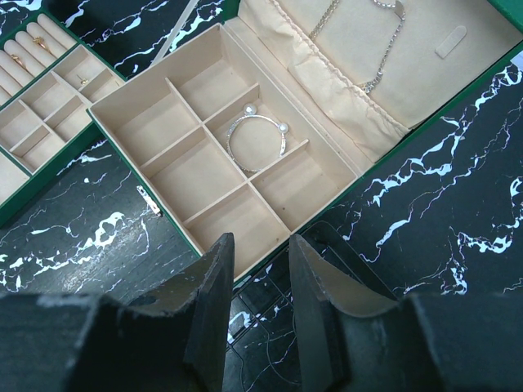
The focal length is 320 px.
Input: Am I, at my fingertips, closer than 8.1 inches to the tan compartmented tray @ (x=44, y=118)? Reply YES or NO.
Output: NO
